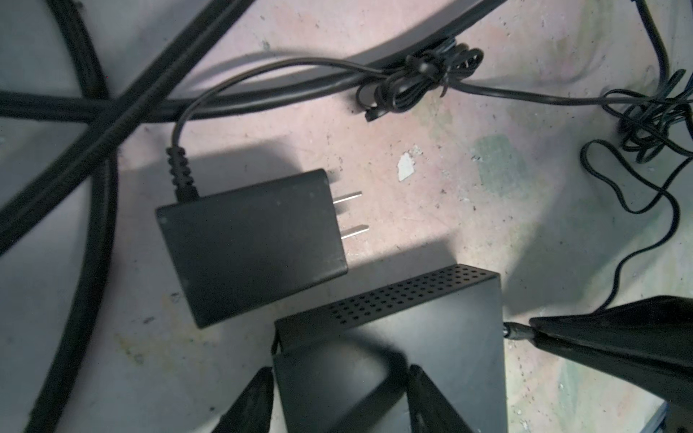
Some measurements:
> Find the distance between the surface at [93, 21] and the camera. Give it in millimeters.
76
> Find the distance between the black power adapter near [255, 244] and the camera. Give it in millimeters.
75
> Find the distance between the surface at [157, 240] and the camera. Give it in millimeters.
87
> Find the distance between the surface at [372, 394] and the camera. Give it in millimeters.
90
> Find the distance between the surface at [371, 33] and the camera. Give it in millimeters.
108
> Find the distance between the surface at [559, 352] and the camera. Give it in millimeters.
127
